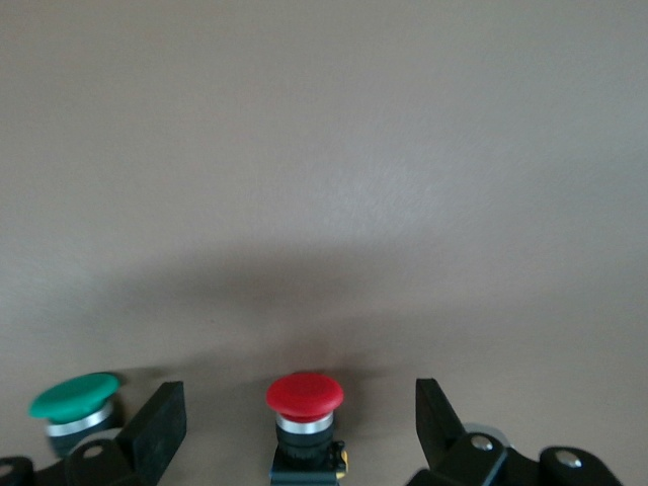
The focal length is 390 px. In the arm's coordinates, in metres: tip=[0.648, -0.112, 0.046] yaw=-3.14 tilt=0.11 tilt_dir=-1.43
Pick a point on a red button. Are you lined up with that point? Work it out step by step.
Red button: pixel (305, 397)
Where the gripper would land: (307, 351)
Gap right in the image ≈ 0.000 m
Gap up in the image ≈ -0.016 m
Image right, in the arm's axes = (cos(yaw), sin(yaw)) = (cos(-3.14), sin(-3.14)) = (-1.000, -0.002)
Image up, in the arm's axes = (-sin(yaw), cos(yaw)) = (0.002, -1.000)
Move = gap right × image right + gap up × image up = 0.000 × (-1.000, -0.002) + (-0.016) × (0.002, -1.000) = (0.000, 0.016) m
Target = tip + move = (0.648, -0.112) + (0.000, 0.016) = (0.648, -0.096) m
Length of the move = √(0.000² + 0.016²) = 0.016 m
Lined up (within 0.02 m)? 0.016 < 0.02, so yes
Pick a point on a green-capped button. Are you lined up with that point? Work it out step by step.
Green-capped button: pixel (68, 402)
Where the gripper would land: (307, 351)
Gap right in the image ≈ -0.117 m
Gap up in the image ≈ -0.017 m
Image right, in the arm's axes = (cos(yaw), sin(yaw)) = (cos(-3.14), sin(-3.14)) = (-1.000, -0.002)
Image up, in the arm's axes = (-sin(yaw), cos(yaw)) = (0.002, -1.000)
Move = gap right × image right + gap up × image up = -0.117 × (-1.000, -0.002) + (-0.017) × (0.002, -1.000) = (0.117, 0.017) m
Target = tip + move = (0.648, -0.112) + (0.117, 0.017) = (0.765, -0.095) m
Length of the move = √(0.117² + 0.017²) = 0.118 m
Lined up (within 0.02 m)? 0.118 ≥ 0.02, so no
